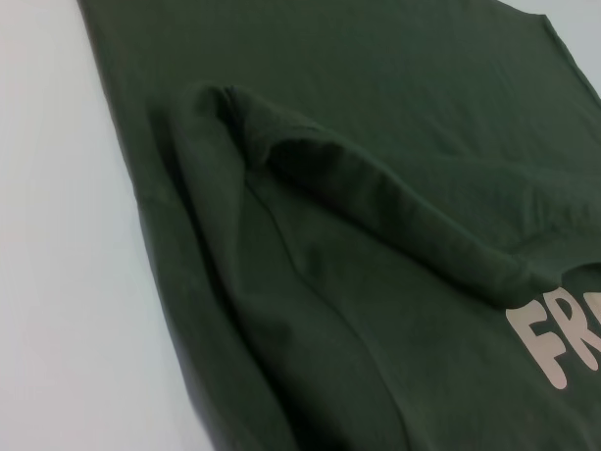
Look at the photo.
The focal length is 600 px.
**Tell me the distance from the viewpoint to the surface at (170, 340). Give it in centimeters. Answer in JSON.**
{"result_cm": 19.8}

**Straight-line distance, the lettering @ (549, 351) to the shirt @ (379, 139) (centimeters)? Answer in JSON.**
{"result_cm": 14.2}

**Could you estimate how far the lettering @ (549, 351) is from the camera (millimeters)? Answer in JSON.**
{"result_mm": 310}

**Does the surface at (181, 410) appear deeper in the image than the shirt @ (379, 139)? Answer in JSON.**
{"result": false}

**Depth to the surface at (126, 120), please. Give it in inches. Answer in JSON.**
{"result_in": 9.4}

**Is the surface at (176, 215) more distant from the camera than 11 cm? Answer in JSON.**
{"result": true}

